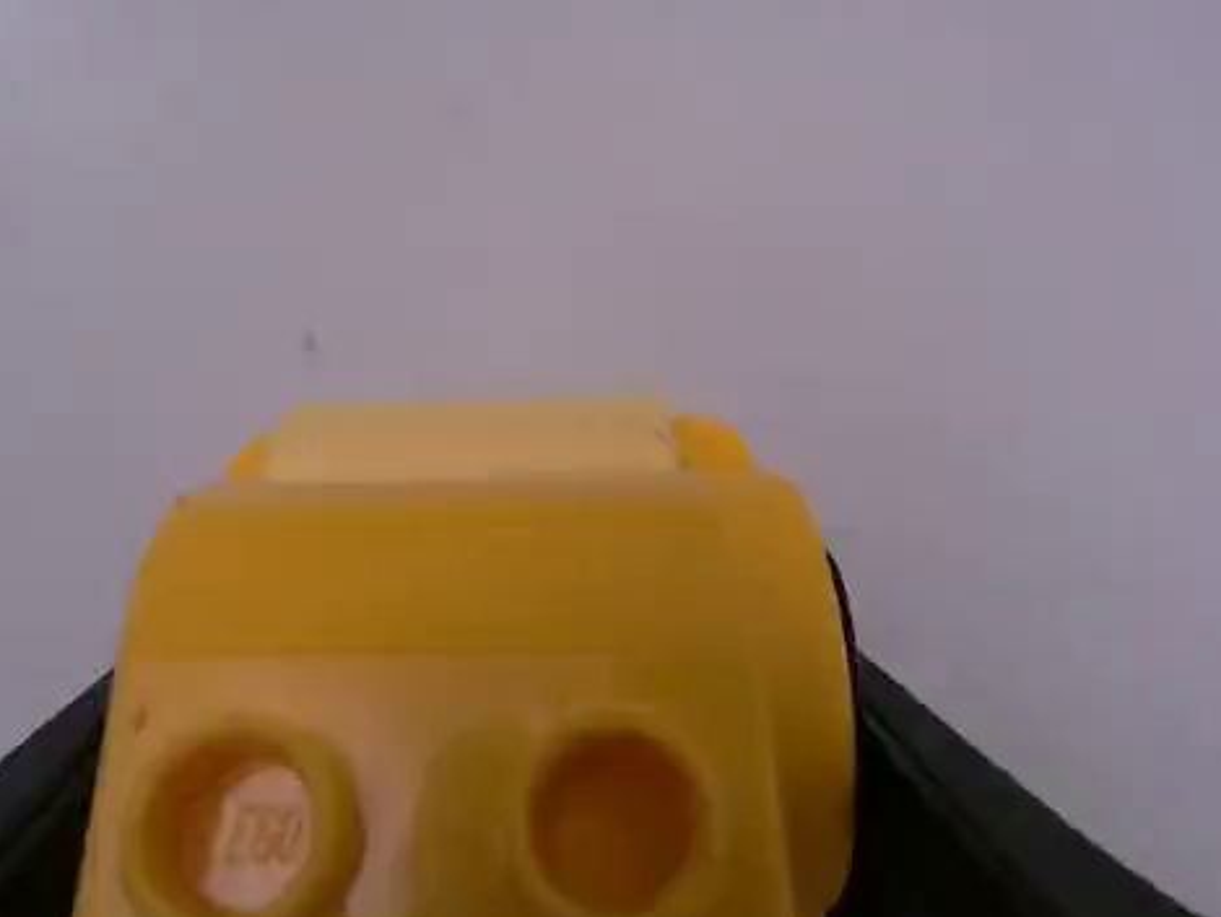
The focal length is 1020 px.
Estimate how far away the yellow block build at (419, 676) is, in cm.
7.1
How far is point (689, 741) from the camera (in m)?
0.067
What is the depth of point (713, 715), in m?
0.068
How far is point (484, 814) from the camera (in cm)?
6.5
